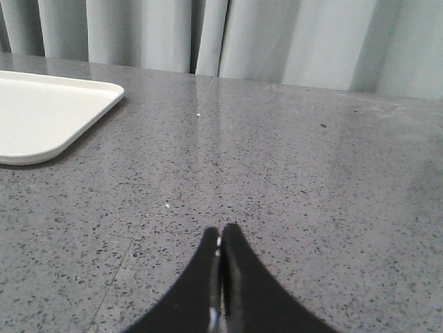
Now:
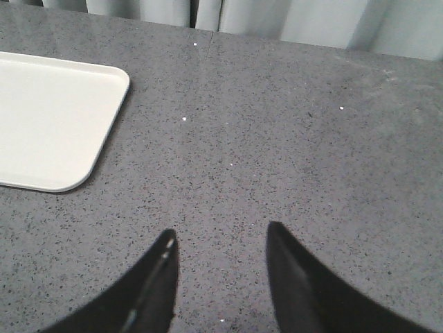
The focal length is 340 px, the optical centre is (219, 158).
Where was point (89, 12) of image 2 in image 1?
[90, 61]
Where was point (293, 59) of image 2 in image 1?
[295, 93]
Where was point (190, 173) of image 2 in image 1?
[188, 159]
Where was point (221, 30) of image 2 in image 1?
[221, 76]
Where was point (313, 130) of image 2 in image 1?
[330, 135]
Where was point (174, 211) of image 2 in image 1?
[167, 188]
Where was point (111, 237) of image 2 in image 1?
[76, 208]
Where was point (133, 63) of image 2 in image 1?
[129, 88]
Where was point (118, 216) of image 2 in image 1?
[90, 190]
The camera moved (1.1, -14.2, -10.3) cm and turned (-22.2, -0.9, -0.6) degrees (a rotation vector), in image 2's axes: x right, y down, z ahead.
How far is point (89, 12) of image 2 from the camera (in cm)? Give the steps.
Same point in image 1: (90, 61)
Lens distortion: small
Corrected for the turn = (90, 61) rotated by (22.2, 0.9, 0.6) degrees = (70, -109)
Parallax in y = -109 - 12 = -121 px
Pixels from centre = -109 - 158 = -267 px
Depth = (focal length · move down - pixels from centre · move ahead) / parallax = (340 · (-14.2) - (-267) · (-10.3)) / (-121) = (-4828 - 2750.1) / (-121) = -7578.1 / (-121) = 62.6 cm
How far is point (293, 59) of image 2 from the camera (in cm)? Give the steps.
Same point in image 1: (295, 93)
Lens distortion: small
Corrected for the turn = (295, 93) rotated by (22.2, 0.9, 0.6) degrees = (316, -63)
Parallax in y = -63 - 59 = -122 px
Pixels from centre = -63 - 158 = -221 px
Depth = (focal length · move down - pixels from centre · move ahead) / parallax = (340 · (-14.2) - (-221) · (-10.3)) / (-122) = (-4828 - 2276.3) / (-122) = -7104.3 / (-122) = 58.2 cm
